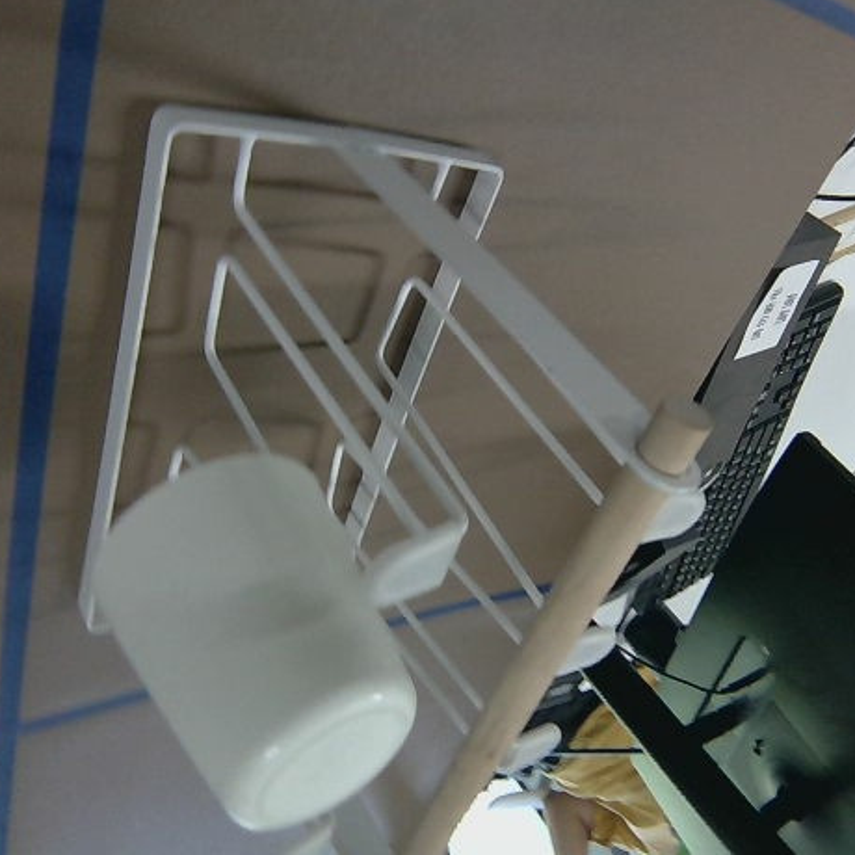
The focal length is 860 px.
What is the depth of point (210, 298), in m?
0.31
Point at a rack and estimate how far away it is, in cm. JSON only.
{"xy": [525, 342], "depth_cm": 22.6}
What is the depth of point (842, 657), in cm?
63.1
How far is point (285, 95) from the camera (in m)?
0.28
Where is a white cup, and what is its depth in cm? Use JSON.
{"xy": [244, 644], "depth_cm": 22.0}
